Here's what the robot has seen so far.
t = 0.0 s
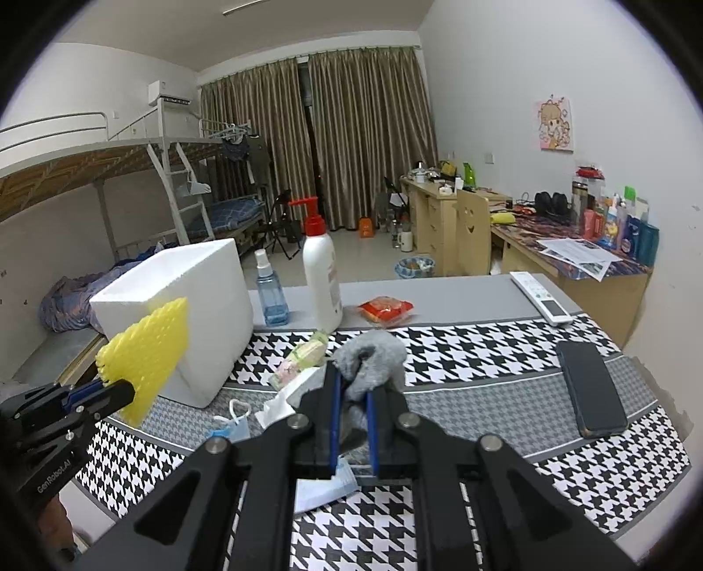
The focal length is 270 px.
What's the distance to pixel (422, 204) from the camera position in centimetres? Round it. 247 centimeters
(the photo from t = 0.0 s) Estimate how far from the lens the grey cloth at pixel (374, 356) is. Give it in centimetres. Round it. 11 centimeters
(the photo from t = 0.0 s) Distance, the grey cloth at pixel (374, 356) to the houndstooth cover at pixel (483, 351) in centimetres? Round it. 29 centimeters
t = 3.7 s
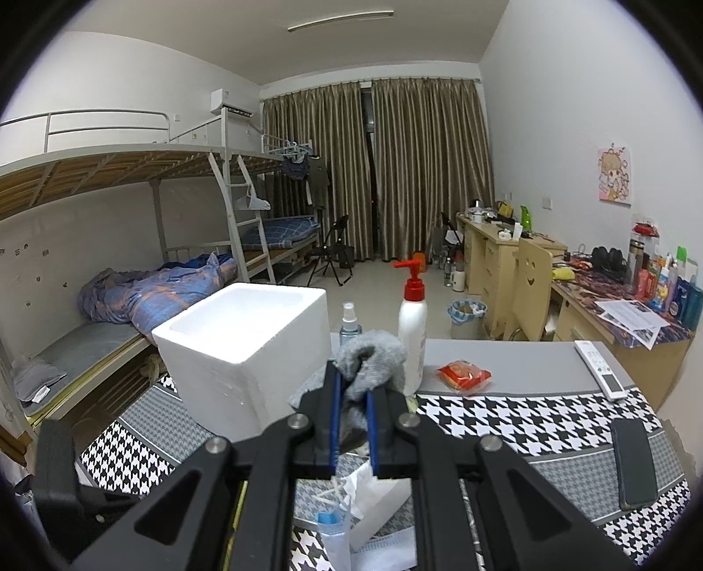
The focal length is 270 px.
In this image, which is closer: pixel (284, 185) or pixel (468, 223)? pixel (468, 223)
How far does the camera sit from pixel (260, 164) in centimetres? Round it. 267 centimeters
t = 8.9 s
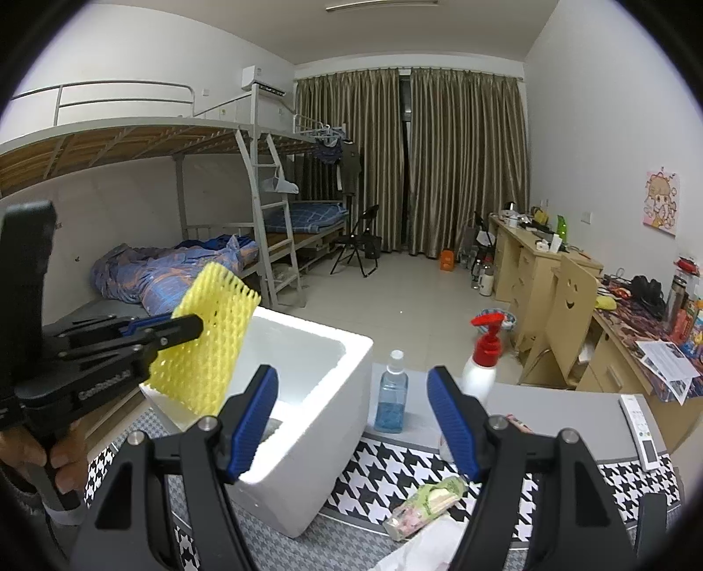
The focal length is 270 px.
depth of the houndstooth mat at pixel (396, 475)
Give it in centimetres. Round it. 28 centimeters
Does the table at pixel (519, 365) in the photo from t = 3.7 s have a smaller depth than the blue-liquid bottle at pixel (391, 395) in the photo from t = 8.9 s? no
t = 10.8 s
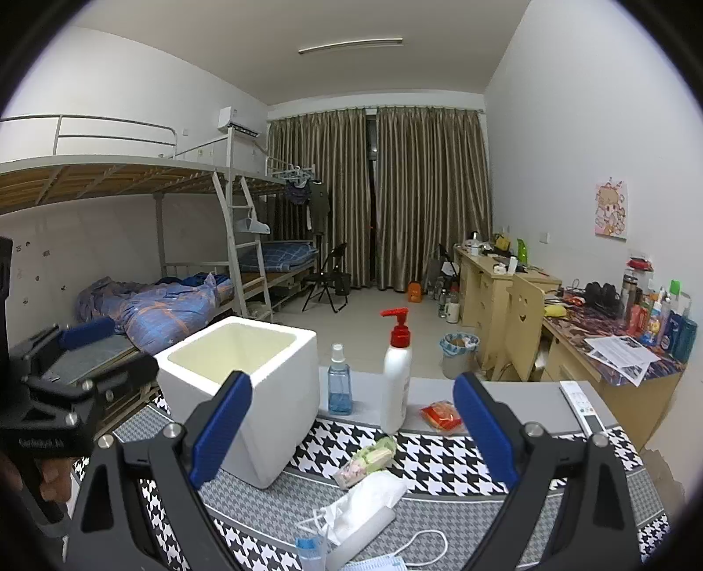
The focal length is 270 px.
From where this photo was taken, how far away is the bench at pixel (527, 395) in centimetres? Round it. 44 centimeters
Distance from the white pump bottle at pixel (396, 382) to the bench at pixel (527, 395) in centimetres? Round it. 32 centimeters
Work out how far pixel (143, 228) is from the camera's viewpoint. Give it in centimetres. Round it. 192 centimeters
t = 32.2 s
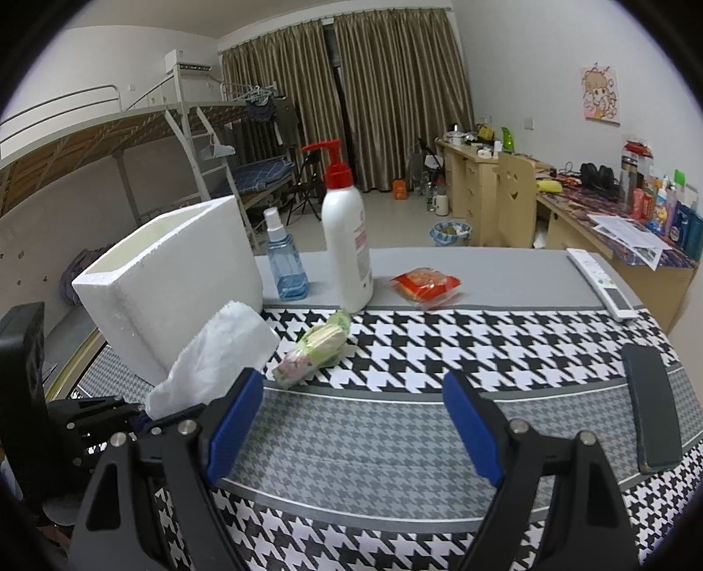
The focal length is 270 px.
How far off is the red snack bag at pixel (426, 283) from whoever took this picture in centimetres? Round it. 32 centimeters
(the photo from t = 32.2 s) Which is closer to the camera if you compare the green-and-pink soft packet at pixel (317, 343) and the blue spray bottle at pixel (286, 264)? the green-and-pink soft packet
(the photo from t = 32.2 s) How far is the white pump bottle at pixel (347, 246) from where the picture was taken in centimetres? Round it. 28 centimeters
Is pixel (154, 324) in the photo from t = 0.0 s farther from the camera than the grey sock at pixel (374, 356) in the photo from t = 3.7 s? yes
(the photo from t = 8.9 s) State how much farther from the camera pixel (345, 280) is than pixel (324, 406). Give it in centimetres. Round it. 270 centimeters
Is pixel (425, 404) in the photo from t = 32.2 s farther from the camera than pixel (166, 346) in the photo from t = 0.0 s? yes
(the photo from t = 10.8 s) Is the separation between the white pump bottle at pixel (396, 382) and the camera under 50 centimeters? yes
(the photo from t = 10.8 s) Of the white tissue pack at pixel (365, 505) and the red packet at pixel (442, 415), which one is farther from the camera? the red packet
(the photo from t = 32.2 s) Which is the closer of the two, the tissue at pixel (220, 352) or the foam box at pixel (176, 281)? the tissue
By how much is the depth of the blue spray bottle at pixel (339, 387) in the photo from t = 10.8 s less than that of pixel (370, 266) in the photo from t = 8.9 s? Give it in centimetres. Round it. 285 centimeters
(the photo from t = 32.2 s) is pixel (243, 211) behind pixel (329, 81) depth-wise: no
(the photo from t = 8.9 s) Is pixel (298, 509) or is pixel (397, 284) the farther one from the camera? pixel (397, 284)
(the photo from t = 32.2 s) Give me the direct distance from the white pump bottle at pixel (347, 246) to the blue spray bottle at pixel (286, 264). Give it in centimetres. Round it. 11 centimeters
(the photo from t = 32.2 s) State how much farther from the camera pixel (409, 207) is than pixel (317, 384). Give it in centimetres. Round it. 262 centimeters
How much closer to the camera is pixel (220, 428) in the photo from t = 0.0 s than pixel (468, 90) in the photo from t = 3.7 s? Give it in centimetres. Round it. 243 centimeters
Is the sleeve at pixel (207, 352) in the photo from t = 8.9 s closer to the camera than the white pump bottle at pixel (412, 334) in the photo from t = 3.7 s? yes
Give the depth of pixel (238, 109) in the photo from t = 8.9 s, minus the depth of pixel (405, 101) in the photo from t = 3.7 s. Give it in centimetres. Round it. -56 centimeters
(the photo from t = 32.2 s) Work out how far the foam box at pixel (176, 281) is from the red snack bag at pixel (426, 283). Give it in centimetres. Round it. 27 centimeters
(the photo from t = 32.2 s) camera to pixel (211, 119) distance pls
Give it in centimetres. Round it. 220 centimeters
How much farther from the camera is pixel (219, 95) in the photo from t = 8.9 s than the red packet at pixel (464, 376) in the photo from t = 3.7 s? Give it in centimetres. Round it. 171 centimeters
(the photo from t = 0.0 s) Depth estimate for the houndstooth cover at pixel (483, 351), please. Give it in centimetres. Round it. 33 centimeters
